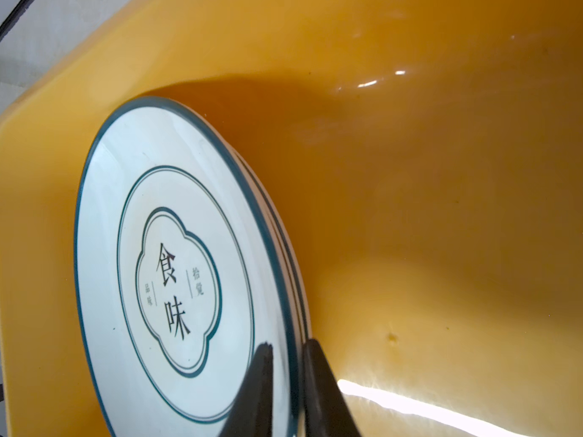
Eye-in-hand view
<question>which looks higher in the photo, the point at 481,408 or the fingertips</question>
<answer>the fingertips</answer>
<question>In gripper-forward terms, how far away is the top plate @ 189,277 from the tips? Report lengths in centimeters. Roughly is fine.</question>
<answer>5 cm</answer>
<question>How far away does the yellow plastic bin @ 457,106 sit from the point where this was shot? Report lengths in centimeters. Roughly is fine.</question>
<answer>10 cm</answer>
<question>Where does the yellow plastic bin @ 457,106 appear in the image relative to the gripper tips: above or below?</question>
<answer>above</answer>
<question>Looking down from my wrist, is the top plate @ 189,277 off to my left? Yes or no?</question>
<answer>yes</answer>
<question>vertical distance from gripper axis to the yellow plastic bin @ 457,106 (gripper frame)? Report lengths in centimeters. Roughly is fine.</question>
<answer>up: 7 cm</answer>
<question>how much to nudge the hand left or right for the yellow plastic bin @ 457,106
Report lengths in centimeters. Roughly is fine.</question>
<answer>right: 6 cm</answer>
